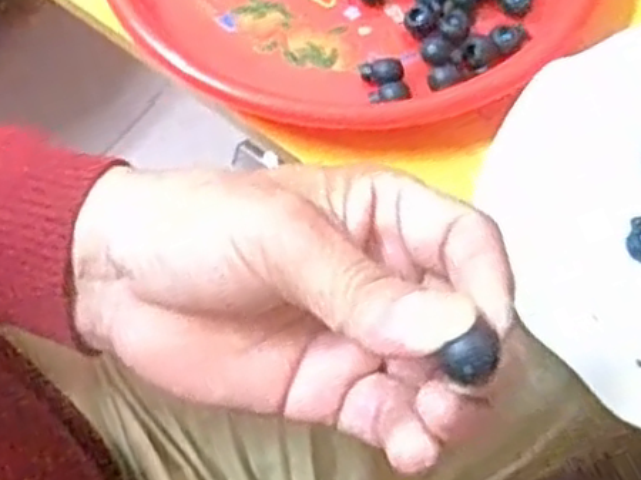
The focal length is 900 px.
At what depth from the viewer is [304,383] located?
0.285 metres

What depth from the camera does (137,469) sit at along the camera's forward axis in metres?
0.390

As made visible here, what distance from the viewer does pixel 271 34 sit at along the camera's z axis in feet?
1.414

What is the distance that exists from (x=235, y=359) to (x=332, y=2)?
0.225 metres

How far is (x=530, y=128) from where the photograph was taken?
398 mm

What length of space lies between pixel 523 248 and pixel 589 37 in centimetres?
10.9

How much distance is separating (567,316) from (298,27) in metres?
0.181

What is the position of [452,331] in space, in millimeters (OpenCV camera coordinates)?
(31, 21, 224)

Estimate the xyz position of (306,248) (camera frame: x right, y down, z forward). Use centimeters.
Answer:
(-0.4, 0.2, 24.5)

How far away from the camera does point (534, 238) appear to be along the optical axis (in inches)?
15.05

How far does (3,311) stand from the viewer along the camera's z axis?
0.312m

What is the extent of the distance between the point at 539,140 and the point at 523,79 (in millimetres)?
28

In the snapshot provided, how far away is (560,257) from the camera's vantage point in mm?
382

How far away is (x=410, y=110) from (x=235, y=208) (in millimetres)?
159

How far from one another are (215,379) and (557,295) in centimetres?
15.7

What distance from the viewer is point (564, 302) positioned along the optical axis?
1.223ft

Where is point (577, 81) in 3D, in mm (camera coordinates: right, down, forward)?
(115, -72, 408)

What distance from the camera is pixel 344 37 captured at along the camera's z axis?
43.5 cm
